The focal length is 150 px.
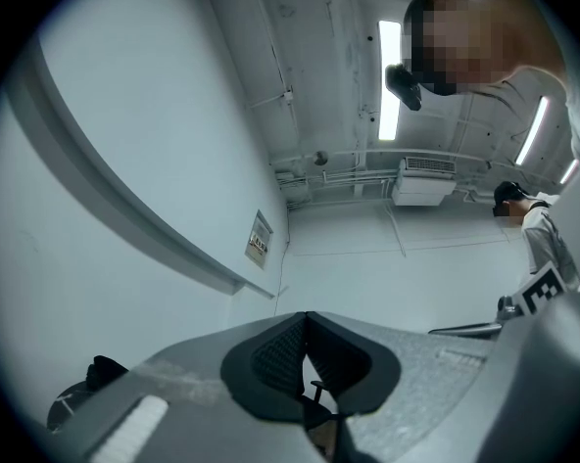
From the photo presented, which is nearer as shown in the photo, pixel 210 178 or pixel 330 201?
pixel 210 178

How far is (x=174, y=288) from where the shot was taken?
0.75m

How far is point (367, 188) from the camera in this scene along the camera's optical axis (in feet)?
7.58

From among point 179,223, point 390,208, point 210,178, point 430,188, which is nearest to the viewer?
point 179,223

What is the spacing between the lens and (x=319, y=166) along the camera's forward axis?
2.05 meters

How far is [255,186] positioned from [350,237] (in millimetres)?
1481

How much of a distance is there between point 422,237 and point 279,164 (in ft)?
7.73

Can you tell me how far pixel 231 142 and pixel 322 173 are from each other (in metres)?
1.29

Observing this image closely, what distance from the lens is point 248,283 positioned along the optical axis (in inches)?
52.58

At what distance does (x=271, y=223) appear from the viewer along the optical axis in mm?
1886

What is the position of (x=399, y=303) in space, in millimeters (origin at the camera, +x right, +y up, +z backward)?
(1291, -861, -1379)

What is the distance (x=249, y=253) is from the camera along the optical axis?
141.8cm

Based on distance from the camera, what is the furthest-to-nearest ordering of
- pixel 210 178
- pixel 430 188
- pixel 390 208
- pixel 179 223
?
pixel 390 208 → pixel 430 188 → pixel 210 178 → pixel 179 223

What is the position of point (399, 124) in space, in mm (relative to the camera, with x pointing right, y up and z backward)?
(1447, 1474, -1454)

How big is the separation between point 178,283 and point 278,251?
1.35 meters

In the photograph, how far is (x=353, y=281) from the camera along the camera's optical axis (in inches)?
67.29

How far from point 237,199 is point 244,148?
1.822 feet

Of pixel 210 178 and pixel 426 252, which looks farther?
pixel 426 252

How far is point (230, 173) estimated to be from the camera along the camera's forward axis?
113.9 centimetres

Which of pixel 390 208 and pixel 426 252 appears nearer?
pixel 426 252

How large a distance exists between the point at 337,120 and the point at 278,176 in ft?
3.59

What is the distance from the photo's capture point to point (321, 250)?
2079mm

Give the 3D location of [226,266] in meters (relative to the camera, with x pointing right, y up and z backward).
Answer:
(-0.467, -0.257, -1.030)
